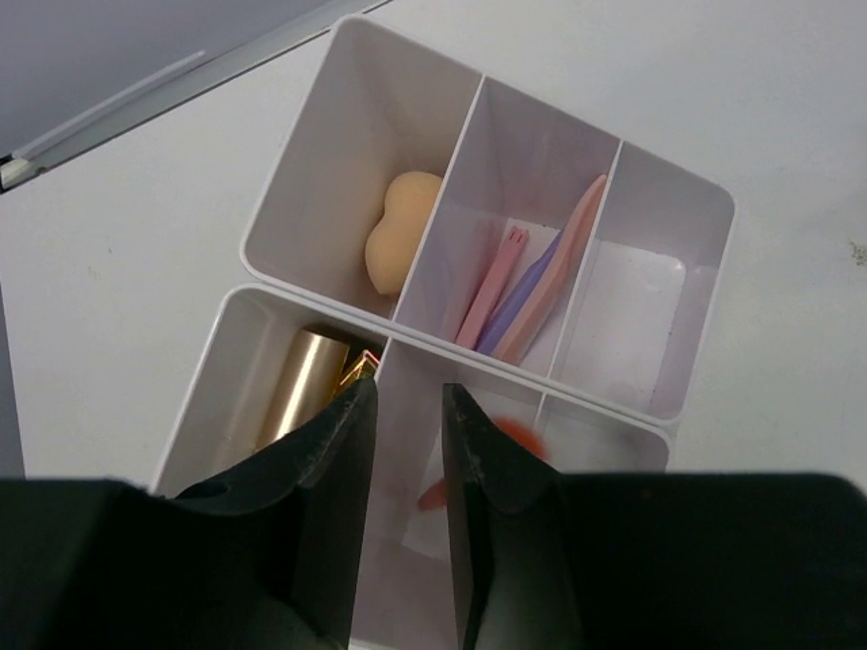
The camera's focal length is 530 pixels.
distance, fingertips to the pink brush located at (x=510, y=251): 5.5 in.
